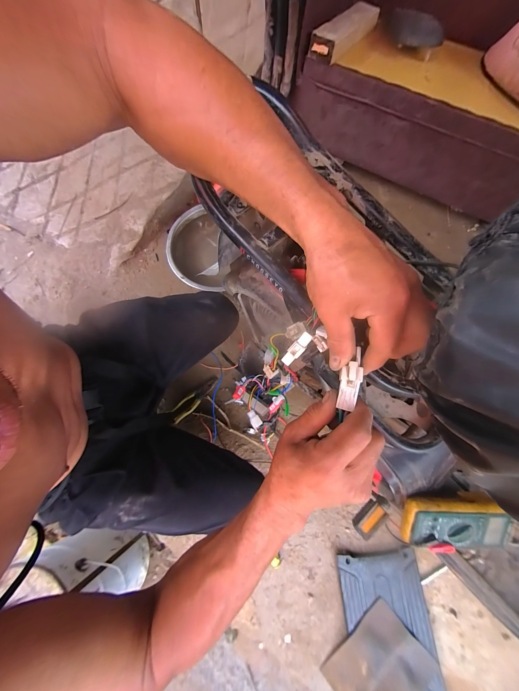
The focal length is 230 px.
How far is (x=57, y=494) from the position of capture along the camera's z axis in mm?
397

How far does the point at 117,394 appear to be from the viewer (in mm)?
450

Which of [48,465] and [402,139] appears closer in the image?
[48,465]

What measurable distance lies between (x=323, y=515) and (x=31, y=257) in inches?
59.13

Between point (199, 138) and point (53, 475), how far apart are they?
1.238 ft

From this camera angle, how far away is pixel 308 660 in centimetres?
61.1

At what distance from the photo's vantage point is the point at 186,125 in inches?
7.28

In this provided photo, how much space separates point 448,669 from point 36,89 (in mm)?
1323

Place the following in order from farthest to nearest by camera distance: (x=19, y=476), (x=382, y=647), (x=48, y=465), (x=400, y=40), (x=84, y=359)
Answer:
(x=400, y=40) → (x=382, y=647) → (x=84, y=359) → (x=48, y=465) → (x=19, y=476)

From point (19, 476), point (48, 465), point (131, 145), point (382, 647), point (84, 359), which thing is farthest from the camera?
point (131, 145)

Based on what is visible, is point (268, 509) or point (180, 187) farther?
point (180, 187)

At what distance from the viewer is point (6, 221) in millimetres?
1047

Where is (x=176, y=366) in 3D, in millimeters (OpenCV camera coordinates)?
(-215, 55, 589)

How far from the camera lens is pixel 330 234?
17.8cm

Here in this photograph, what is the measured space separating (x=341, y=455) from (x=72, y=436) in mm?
379

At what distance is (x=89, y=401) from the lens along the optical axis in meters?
0.404

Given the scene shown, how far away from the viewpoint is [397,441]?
31.4 cm

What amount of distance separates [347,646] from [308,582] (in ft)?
0.595

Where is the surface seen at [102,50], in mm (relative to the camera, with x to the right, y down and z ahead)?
(-116, -218, 169)

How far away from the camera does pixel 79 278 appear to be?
0.953 meters

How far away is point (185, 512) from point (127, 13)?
64.3 cm

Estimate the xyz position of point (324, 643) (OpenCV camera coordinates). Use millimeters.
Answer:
(180, 822, 629)

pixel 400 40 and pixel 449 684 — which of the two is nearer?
pixel 449 684
